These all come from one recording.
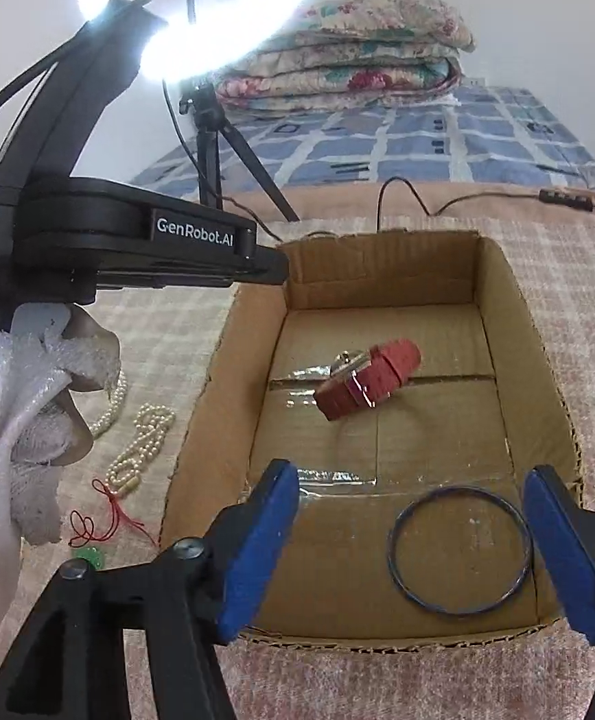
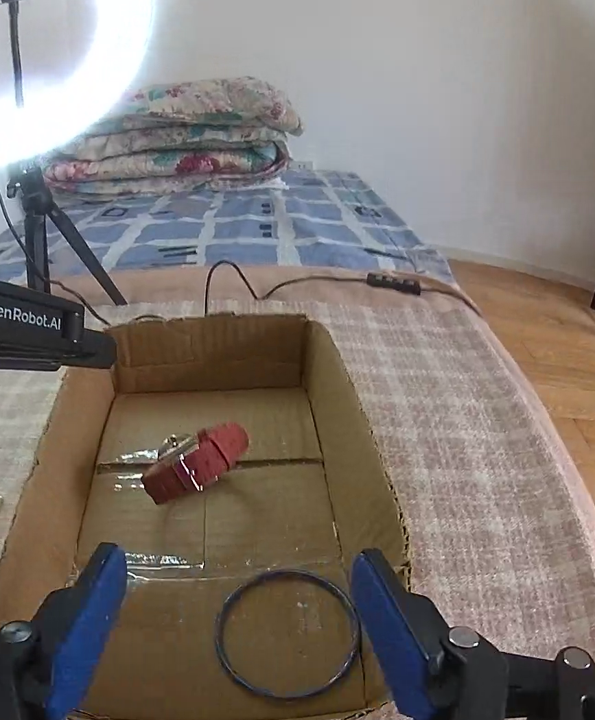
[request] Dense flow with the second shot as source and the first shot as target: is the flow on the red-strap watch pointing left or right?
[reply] right
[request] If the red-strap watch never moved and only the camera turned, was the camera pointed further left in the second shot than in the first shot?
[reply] no
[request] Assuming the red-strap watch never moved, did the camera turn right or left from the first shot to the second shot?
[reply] right
